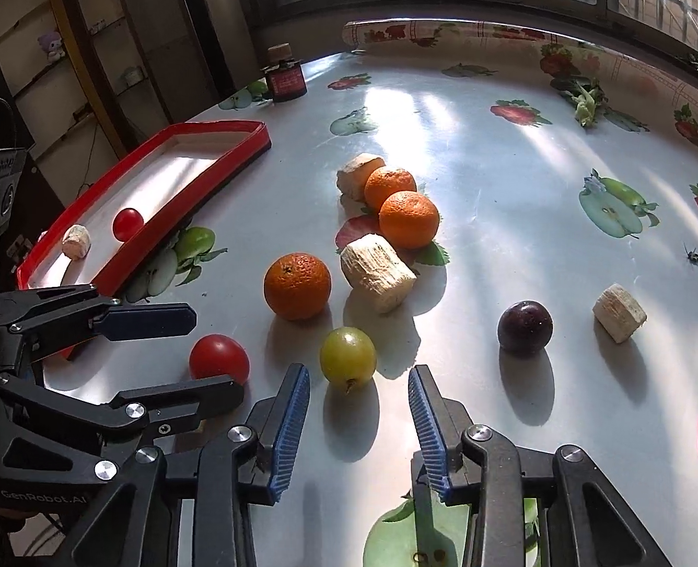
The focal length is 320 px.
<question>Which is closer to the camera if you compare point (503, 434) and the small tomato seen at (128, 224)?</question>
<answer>Point (503, 434)</answer>
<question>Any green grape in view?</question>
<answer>Yes</answer>
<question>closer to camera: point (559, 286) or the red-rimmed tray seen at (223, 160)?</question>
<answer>Point (559, 286)</answer>
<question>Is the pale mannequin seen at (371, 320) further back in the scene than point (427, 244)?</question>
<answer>Not in frame</answer>
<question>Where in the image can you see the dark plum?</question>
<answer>(525, 326)</answer>
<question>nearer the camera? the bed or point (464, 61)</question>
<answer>Not visible</answer>
